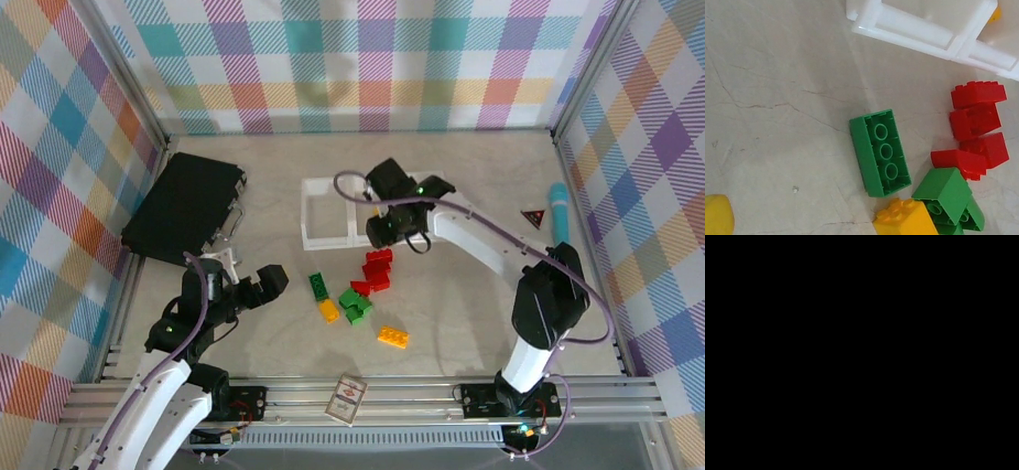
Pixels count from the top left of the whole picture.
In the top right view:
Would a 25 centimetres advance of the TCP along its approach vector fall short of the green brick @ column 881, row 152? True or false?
false
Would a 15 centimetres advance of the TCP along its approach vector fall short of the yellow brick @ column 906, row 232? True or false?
false
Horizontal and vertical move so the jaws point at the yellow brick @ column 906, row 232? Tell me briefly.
2.0 centimetres right and 11.3 centimetres down, then it's aligned.
